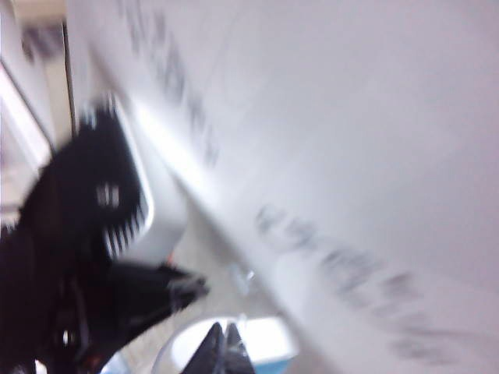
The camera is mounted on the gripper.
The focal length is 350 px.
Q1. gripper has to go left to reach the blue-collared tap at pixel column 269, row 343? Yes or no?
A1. no

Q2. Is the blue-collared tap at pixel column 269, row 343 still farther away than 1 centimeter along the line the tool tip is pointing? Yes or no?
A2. yes

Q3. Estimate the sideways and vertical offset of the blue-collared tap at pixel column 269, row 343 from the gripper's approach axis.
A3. 1.4 cm to the right / 4.1 cm down

